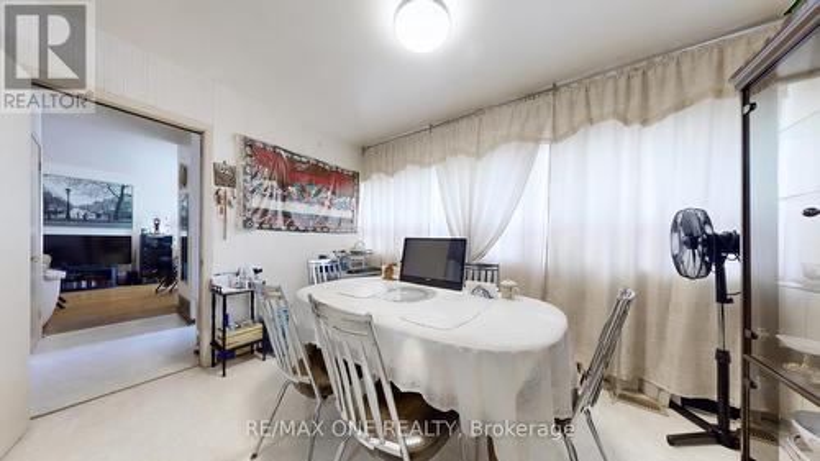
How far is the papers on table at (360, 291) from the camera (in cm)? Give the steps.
Endpoints: (339, 292), (386, 288)
Actual span ≈ 31.0 cm
Span in the image = √((386 − 339)² + (292 − 288)²) = 47 px
Focal length ≈ 290 px
Distance = focal length × actual span ÷ span in the image = 290 × 31.0 ÷ 47 = 191.3 cm
